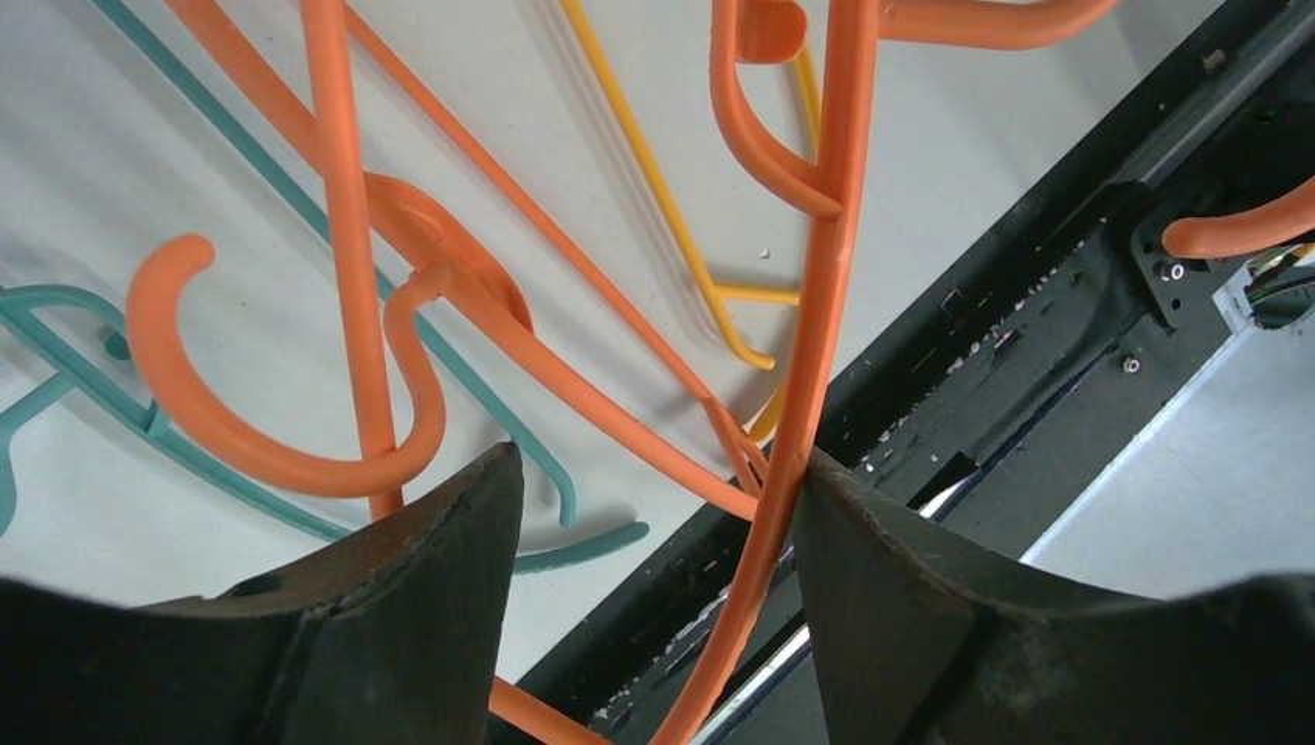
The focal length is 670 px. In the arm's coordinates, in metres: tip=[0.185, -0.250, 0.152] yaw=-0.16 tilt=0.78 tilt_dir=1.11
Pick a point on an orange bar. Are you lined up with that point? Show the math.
Orange bar: at (808, 390)
Where the gripper would land if lowered vertically: (562, 369)
Offset right in the image ≈ 0.020 m
Offset up in the image ≈ 0.018 m, after correcting for the viewing angle (in raw pixels, the point is below the landing spot)
Image right, in the arm's axes = (cos(yaw), sin(yaw)) = (cos(-0.16), sin(-0.16)) = (0.987, -0.159)
Image up, in the arm's axes = (-sin(yaw), cos(yaw)) = (0.159, 0.987)
Move = offset right · image right + offset up · image up = 0.020 · (0.987, -0.159) + 0.018 · (0.159, 0.987) = (0.023, 0.015) m
New position = tip + move = (0.185, -0.250) + (0.023, 0.015) = (0.208, -0.235) m
Distance to move = √(0.023² + 0.015²) = 0.027 m
Lined up (within 0.02 m)? 0.027 ≥ 0.02, so no
